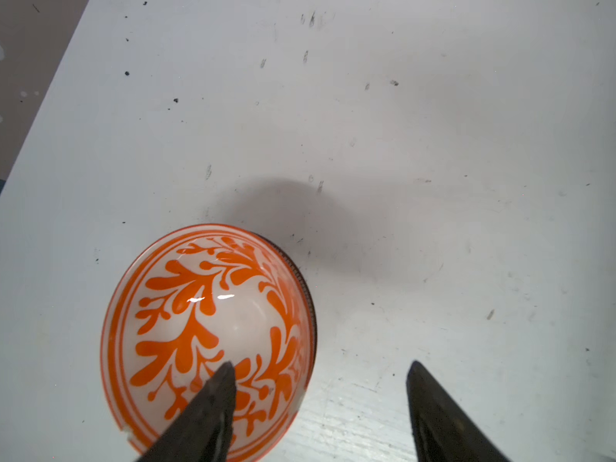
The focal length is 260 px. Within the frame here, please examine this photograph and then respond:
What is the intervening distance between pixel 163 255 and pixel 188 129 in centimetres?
13.4

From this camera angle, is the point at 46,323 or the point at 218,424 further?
the point at 46,323

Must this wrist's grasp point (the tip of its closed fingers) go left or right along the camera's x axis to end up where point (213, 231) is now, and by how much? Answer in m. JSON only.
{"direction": "left", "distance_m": 0.057}

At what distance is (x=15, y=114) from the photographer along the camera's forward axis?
29.5cm

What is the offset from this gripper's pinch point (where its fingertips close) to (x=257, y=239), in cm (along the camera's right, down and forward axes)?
(-3.1, -4.5, 4.1)

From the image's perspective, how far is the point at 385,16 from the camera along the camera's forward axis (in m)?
0.233

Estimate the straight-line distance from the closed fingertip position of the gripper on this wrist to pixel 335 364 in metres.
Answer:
0.111

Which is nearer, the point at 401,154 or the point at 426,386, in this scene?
the point at 426,386

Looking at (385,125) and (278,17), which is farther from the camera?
(278,17)

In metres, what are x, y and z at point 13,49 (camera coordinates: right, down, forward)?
(-0.305, -0.177, 0.278)

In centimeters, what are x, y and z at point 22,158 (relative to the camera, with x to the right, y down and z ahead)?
(-26.6, -6.4, 25.3)

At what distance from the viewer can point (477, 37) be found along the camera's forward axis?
22.0 cm

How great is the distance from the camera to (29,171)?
249mm

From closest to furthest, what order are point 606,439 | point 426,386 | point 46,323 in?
1. point 426,386
2. point 606,439
3. point 46,323

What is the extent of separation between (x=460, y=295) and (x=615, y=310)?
10.8 cm

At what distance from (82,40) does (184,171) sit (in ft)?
0.585

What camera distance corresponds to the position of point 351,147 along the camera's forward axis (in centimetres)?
21.8

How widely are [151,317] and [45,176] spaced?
7.68 inches

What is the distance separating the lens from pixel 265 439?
13.1cm

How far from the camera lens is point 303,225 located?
0.700 ft

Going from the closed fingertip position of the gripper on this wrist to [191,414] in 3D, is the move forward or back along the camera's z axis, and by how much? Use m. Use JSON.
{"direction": "back", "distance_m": 0.024}

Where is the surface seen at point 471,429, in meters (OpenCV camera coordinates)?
(0.041, 0.047, 0.064)

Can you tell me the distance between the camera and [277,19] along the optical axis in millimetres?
245

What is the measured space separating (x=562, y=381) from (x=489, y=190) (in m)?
0.136

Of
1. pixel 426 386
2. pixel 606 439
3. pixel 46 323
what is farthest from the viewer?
pixel 46 323

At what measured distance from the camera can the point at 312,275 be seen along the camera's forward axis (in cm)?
20.7

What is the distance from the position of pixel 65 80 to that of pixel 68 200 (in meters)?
0.116
